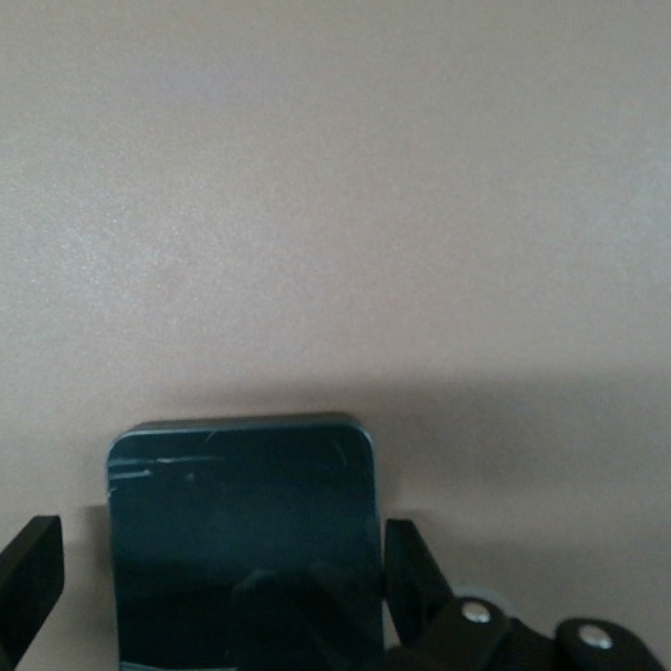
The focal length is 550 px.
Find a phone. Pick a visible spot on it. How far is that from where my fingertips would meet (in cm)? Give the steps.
Where the fingertips would meet: pixel (228, 532), depth ≈ 16.4 cm
Phone: pixel (247, 525), depth ≈ 14.4 cm
Forward = object depth - fingertip depth = 14.4 - 16.4 = -2.0 cm
Right of the fingertips ≈ 0.6 cm
Down from the fingertips ≈ -0.9 cm
Total distance = sqrt(forward^2 + right^2 + down^2) = sqrt((-2.0)^2 + 0.6^2 + (-0.9)^2) = 2.3 cm
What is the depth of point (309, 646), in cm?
14.3
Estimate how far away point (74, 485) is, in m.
0.162
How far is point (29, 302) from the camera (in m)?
0.164
